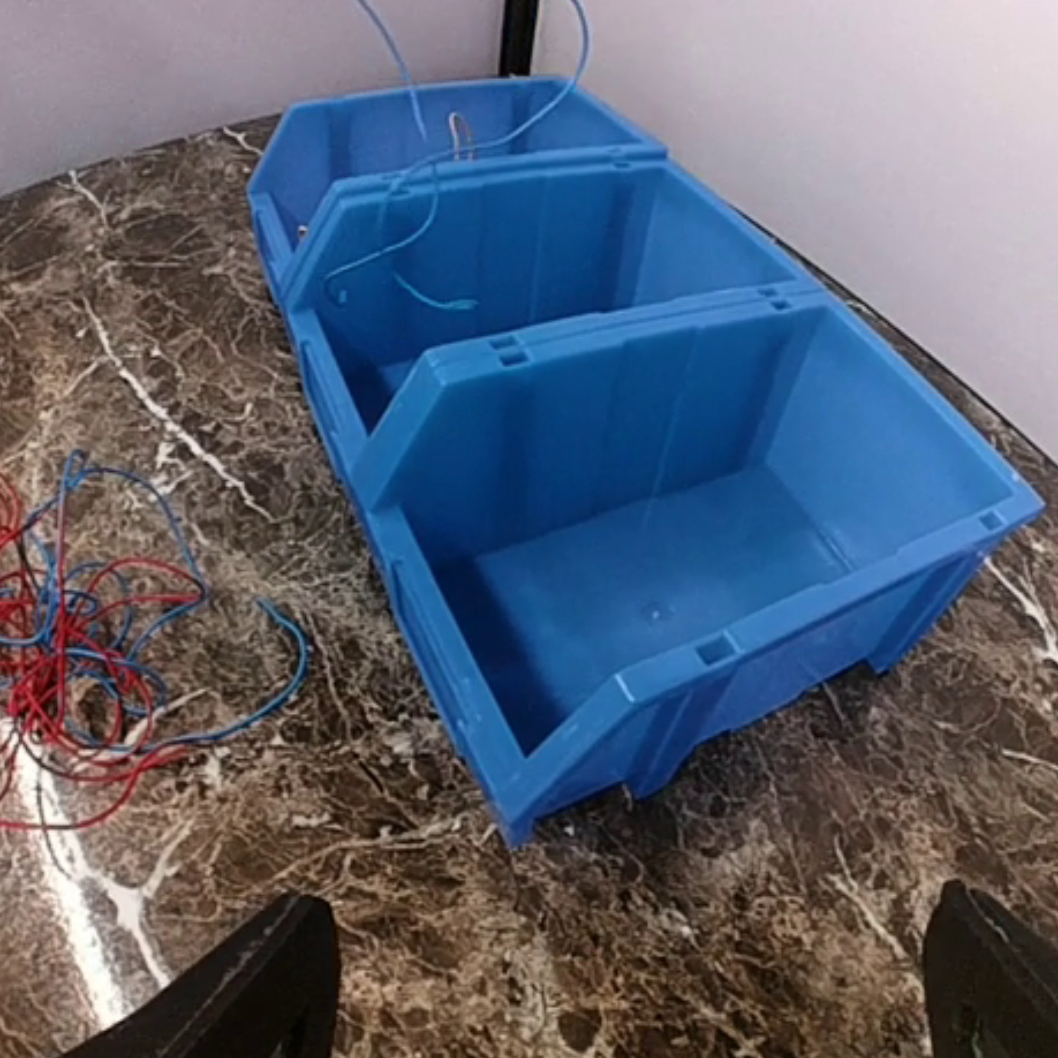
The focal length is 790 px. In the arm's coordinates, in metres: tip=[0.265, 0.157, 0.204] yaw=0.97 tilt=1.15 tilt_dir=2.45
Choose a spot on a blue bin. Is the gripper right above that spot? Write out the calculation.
Blue bin: at (646, 524)
Where the gripper would land: (525, 1038)
Gap right in the image ≈ 0.047 m
Gap up in the image ≈ 0.242 m
Image right, in the arm's axes = (cos(yaw), sin(yaw)) = (cos(0.97), sin(0.97)) = (0.565, 0.825)
Image up, in the arm's axes = (-sin(yaw), cos(yaw)) = (-0.825, 0.565)
Move = gap right × image right + gap up × image up = 0.047 × (0.565, 0.825) + 0.242 × (-0.825, 0.565) = (-0.173, 0.176) m
Goal = tip + move = (0.265, 0.157) + (-0.173, 0.176) = (0.092, 0.333) m
Length of the move = √((-0.173)² + 0.176²) = 0.247 m
Lined up (within 0.02 m)? 0.247 ≥ 0.02, so no
